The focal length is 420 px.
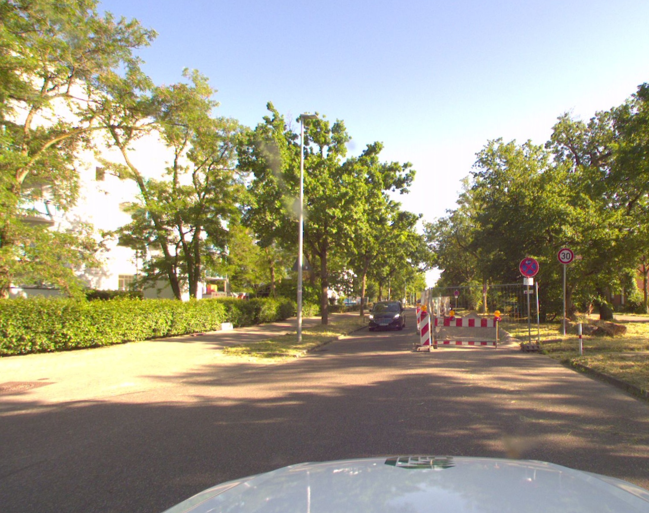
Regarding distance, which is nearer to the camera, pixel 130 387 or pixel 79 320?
pixel 130 387

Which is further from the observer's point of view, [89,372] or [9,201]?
[9,201]

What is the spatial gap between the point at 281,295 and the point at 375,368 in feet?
93.7

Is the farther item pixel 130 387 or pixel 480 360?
pixel 480 360

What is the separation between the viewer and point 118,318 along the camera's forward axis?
50.5ft

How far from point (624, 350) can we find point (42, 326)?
16.7 metres

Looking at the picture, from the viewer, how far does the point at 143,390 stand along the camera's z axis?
345 inches

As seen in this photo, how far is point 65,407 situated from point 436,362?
23.3 ft

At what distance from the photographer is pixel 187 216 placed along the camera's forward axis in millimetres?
25451

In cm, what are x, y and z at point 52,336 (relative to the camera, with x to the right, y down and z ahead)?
(-760, 237, 1391)

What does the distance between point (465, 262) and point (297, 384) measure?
47.0 m

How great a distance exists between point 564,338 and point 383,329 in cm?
1191

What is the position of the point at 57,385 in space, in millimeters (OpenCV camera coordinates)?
(-5137, 2579, 9438)

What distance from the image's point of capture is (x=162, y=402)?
24.5ft

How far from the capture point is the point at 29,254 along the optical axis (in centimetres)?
2140

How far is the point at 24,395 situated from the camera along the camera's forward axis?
28.6ft

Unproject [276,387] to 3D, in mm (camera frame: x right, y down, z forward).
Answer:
(-848, 2479, 8141)

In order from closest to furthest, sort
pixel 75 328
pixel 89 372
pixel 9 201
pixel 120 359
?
1. pixel 89 372
2. pixel 120 359
3. pixel 75 328
4. pixel 9 201

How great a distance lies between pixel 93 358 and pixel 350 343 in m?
8.10

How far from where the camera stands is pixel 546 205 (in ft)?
60.2

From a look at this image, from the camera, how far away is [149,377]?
10.1 metres

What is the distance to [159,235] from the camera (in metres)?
25.4

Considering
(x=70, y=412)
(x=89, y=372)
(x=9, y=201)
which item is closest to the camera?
(x=70, y=412)
